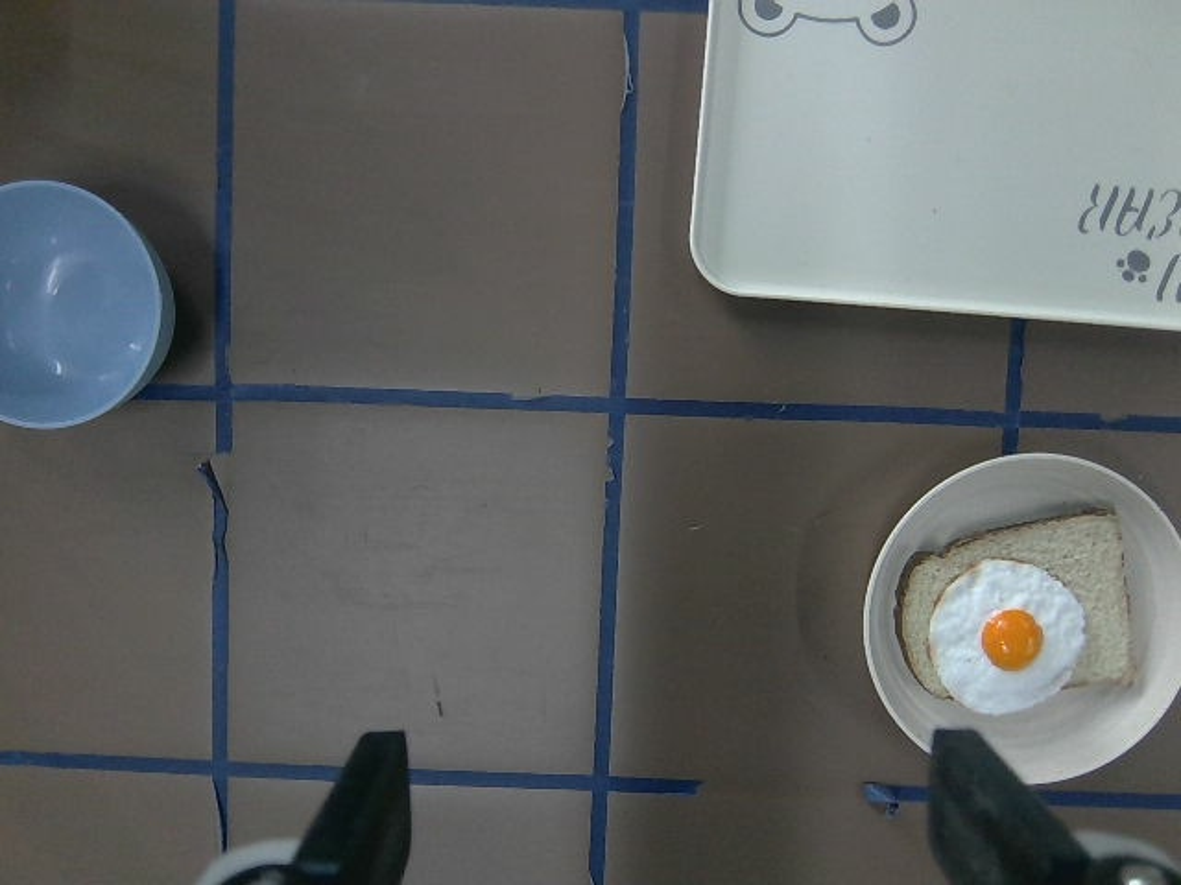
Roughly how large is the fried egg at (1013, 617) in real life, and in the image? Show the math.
Real size: about 9.2 cm
Opposite edges: (974, 708), (1036, 566)
Apparent size = sqrt((1036 - 974)^2 + (708 - 566)^2) = 155 px
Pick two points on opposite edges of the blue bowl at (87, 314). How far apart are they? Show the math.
Real size: about 12.6 cm
Opposite edges: (87, 192), (87, 419)
Apparent size = 419 - 192 = 227 px
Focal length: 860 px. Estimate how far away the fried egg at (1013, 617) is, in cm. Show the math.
Distance from the camera = focal length * real size / apparent size = 860 * 9.2 / 155 = 51.0 cm
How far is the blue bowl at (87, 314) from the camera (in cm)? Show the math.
Distance from the camera = focal length * real size / apparent size = 860 * 12.6 / 227 = 47.7 cm
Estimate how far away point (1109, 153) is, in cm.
50.9
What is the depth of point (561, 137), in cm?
51.0
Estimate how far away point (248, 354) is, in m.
0.519
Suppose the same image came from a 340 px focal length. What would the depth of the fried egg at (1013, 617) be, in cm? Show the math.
Distance from the camera = focal length * real size / apparent size = 340 * 9.2 / 155 = 20.2 cm
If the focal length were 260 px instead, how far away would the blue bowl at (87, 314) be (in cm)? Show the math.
Distance from the camera = focal length * real size / apparent size = 260 * 12.6 / 227 = 14.4 cm
